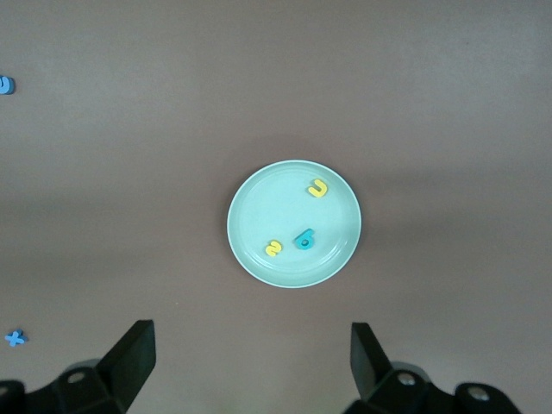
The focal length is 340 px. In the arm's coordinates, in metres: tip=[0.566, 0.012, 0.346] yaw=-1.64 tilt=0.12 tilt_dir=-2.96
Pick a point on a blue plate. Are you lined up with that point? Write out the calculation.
Blue plate: at (294, 223)
Spot straight below the gripper: (261, 195)
Error right in the image: about 0.050 m
Error up in the image: about -0.046 m
Image right, in the arm's axes = (cos(yaw), sin(yaw)) = (cos(-1.64), sin(-1.64)) = (-0.069, -0.998)
Image up, in the arm's axes = (-sin(yaw), cos(yaw)) = (0.998, -0.069)
Move = error right * image right + error up * image up = 0.050 * (-0.069, -0.998) + (-0.046) * (0.998, -0.069) = (-0.049, -0.047) m
New position = tip + move = (0.566, 0.012) + (-0.049, -0.047) = (0.517, -0.035) m
Length of the move = sqrt((-0.049)^2 + (-0.047)^2) = 0.068 m
Lined up (within 0.02 m)? 0.068 >= 0.02, so no
